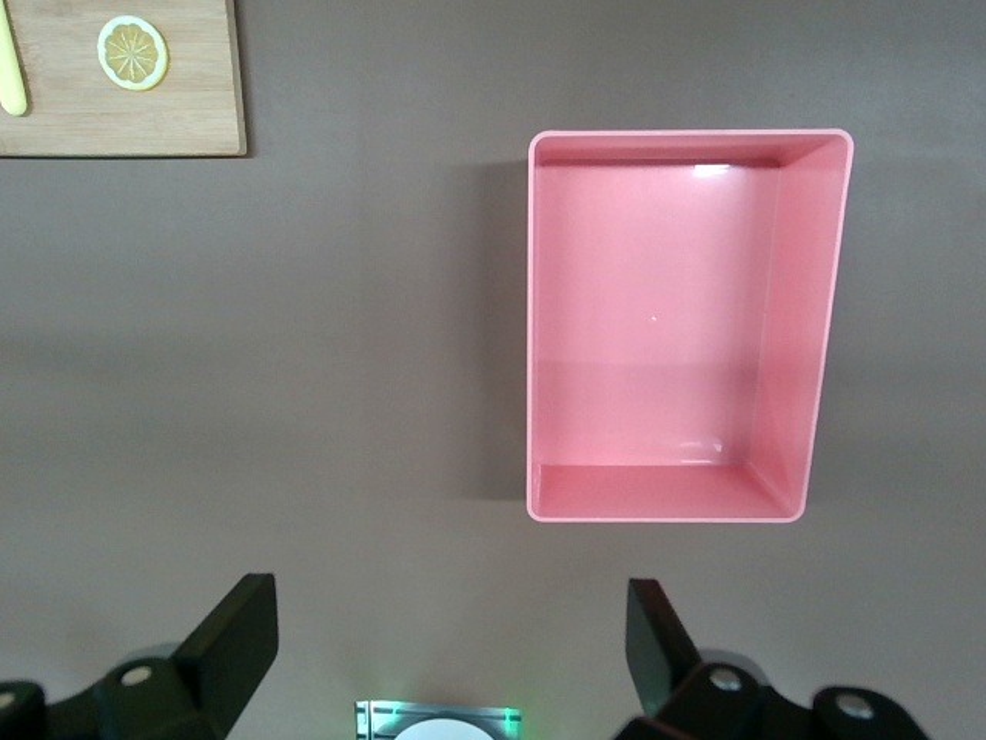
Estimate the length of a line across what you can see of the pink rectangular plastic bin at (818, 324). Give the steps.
Actual span ≈ 32.5 cm
Edges: (690, 131), (690, 521)
Apparent span = 521 − 131 = 390 px
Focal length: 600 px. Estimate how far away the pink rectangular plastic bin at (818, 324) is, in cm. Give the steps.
Distance from the camera = focal length × actual span ÷ apparent span = 600 × 32.5 ÷ 390 = 50.0 cm
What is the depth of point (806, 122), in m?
0.524
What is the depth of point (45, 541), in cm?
65.8
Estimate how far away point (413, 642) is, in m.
0.677
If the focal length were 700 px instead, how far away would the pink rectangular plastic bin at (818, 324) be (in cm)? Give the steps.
Distance from the camera = focal length × actual span ÷ apparent span = 700 × 32.5 ÷ 390 = 58.3 cm
